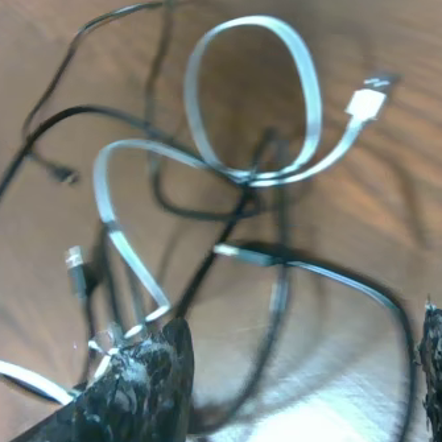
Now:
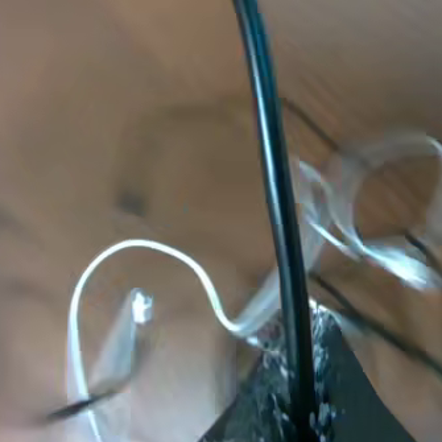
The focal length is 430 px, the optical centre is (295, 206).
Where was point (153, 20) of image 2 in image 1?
[80, 10]
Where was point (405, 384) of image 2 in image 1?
[351, 328]
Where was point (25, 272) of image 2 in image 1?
out of view
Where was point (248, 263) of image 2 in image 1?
[182, 231]
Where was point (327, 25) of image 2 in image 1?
out of view
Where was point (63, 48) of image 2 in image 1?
[8, 64]
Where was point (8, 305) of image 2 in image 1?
out of view
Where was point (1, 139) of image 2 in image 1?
out of view
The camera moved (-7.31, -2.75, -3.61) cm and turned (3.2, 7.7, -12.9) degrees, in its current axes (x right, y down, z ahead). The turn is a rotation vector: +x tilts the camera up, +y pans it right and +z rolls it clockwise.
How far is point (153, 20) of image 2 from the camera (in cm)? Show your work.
In image 1: (80, 10)
Lens distortion: small
With the camera's turn undone = (80, 10) rotated by (-3.2, -7.7, 12.9) degrees = (61, -26)
Disparity in x = 61 - 153 = -92 px
Pixels from centre = 61 - 295 = -234 px
Depth = (focal length × move right - pixels from centre × move ahead) / disparity = (430 × (-7.31) - (-234) × (-3.61)) / (-92) = (-3143.3 - 844.74) / (-92) = -3988.04 / (-92) = 43.3 cm
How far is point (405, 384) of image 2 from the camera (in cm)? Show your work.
In image 1: (351, 328)
Lens distortion: small
With the camera's turn undone = (351, 328) rotated by (-3.2, -7.7, 12.9) degrees = (262, 357)
Disparity in x = 262 - 405 = -143 px
Pixels from centre = 262 - 295 = -33 px
Depth = (focal length × move right - pixels from centre × move ahead) / disparity = (430 × (-7.31) - (-33) × (-3.61)) / (-143) = (-3143.3 - 119.13) / (-143) = -3262.43 / (-143) = 22.8 cm
